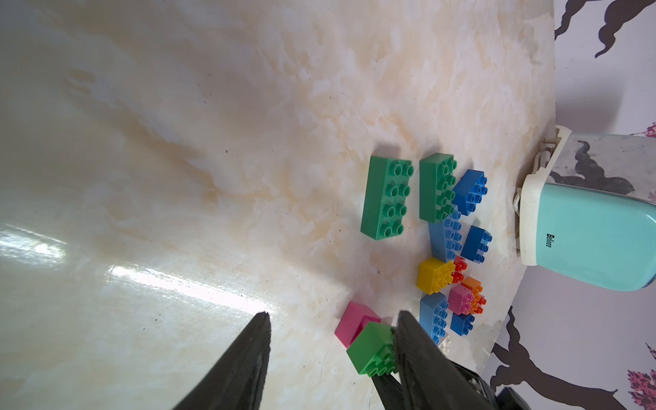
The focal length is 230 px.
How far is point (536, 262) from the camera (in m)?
0.518
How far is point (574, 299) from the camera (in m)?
0.624
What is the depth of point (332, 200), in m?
0.173
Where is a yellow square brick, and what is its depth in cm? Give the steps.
Location: (434, 275)
Edge pixels: (434, 292), (438, 260)
Size in pixels = √((438 - 434)² + (292 - 260)²) = 32 px
Actual size ≈ 3.6 cm
Depth = focal length · actual size / size in pixels = 230 · 3.6 / 32 = 25.9 cm
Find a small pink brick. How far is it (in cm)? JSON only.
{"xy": [460, 299], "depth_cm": 34.5}
